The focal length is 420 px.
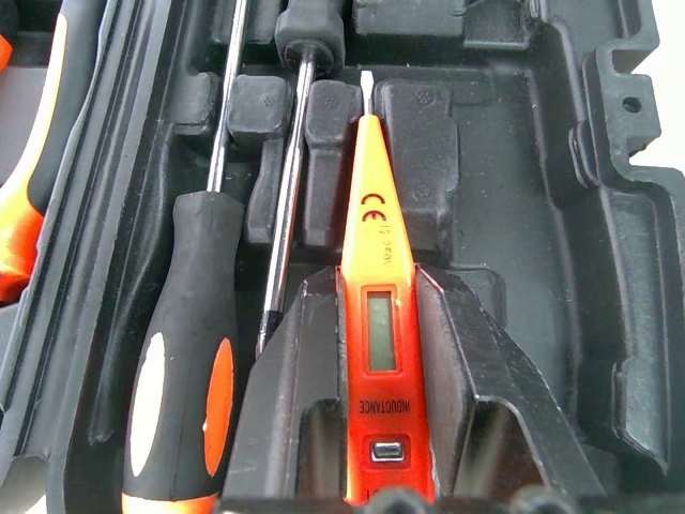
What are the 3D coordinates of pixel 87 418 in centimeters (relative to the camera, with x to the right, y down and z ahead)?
(-6.1, 3.9, 10.2)

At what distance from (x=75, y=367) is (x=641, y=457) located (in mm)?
132

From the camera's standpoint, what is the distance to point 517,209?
127 mm

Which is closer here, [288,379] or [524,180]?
[288,379]

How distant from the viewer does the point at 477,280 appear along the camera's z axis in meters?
0.120

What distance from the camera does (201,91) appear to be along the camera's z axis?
0.128 metres

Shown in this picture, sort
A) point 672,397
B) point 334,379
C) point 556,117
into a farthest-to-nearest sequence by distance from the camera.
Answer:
point 556,117 → point 672,397 → point 334,379

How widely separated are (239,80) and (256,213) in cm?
4.2

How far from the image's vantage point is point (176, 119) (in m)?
0.126

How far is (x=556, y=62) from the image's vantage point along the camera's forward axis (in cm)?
12.4

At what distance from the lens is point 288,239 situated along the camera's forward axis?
115 millimetres

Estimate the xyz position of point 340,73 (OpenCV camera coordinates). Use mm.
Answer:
(0, -62, 141)

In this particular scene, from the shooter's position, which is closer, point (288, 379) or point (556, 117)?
point (288, 379)

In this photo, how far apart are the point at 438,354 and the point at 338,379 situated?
0.067ft

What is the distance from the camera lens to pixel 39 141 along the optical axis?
121mm

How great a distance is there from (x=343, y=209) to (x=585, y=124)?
70 mm

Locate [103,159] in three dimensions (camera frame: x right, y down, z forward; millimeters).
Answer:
(-67, -28, 119)

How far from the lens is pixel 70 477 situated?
97mm

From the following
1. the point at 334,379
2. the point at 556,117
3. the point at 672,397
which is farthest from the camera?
the point at 556,117

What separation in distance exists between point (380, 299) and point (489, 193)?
0.203ft

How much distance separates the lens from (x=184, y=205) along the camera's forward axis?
11.5cm

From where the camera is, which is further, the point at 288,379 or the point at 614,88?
the point at 614,88

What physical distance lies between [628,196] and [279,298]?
9.3 cm
